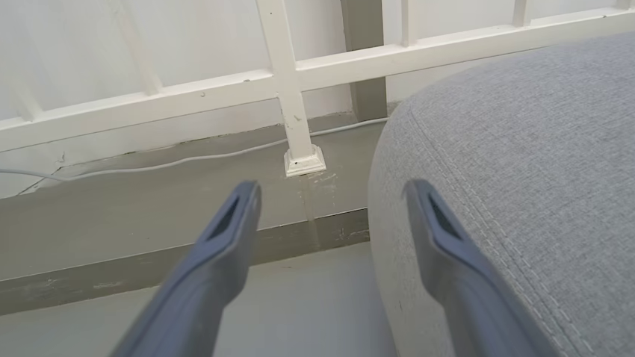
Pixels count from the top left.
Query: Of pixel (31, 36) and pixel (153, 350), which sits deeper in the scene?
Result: That's pixel (31, 36).
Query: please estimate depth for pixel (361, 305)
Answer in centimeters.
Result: About 50.9 cm.
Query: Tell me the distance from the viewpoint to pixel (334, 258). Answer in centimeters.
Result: 58.1 cm, roughly.
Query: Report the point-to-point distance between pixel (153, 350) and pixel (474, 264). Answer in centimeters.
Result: About 6.4 cm apart.
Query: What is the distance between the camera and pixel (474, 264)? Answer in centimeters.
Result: I'd say 7.8 cm.
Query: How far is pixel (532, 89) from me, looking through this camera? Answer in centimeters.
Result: Approximately 23.5 cm.
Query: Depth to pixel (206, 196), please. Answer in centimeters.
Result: Looks like 64.4 cm.
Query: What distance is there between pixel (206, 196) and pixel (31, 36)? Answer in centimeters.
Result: It comes to 48.8 cm.
